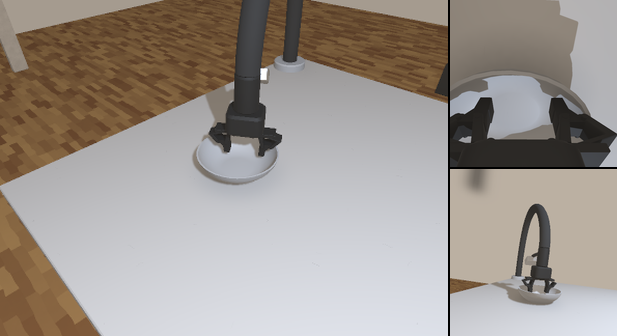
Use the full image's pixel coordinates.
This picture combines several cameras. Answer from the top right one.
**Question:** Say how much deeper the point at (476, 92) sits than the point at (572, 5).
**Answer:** 2.8 centimeters

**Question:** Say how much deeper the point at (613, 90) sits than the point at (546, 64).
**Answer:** 2.2 centimeters

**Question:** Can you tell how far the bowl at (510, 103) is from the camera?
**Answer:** 15.1 centimeters

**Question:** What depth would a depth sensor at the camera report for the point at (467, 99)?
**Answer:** 13.5 centimeters

